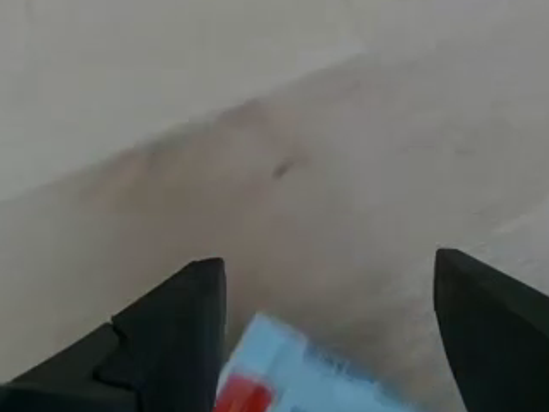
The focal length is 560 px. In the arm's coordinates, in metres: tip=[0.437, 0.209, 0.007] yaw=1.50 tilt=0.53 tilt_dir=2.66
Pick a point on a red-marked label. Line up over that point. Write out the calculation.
Red-marked label: pixel (306, 411)
Where the gripper would land: (317, 267)
Gap right in the image ≈ -0.003 m
Gap up in the image ≈ -0.027 m
Image right, in the arm's axes = (cos(yaw), sin(yaw)) = (cos(1.50), sin(1.50)) = (0.071, 0.997)
Image up, in the arm's axes = (-sin(yaw), cos(yaw)) = (-0.997, 0.071)
Move = gap right × image right + gap up × image up = -0.003 × (0.071, 0.997) + (-0.027) × (-0.997, 0.071) = (0.027, -0.005) m
Goal = tip + move = (0.437, 0.209) + (0.027, -0.005) = (0.464, 0.204) m
Length of the move = √(0.027² + (-0.005)²) = 0.027 m
Lined up to begin with (within 0.02 m)? 0.027 ≥ 0.02, so no
